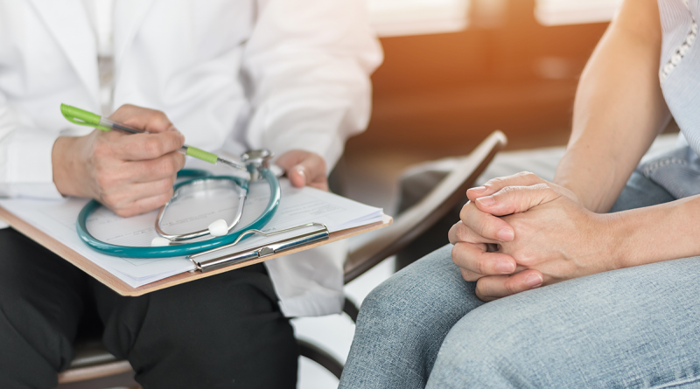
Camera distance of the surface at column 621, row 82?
around 72.6 cm

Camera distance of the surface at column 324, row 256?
around 79.2 cm

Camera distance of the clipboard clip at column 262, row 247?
around 58.8 cm

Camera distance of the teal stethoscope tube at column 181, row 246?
around 58.7 cm

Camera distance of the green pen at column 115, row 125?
around 66.4 cm

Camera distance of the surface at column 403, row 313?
around 59.9 cm

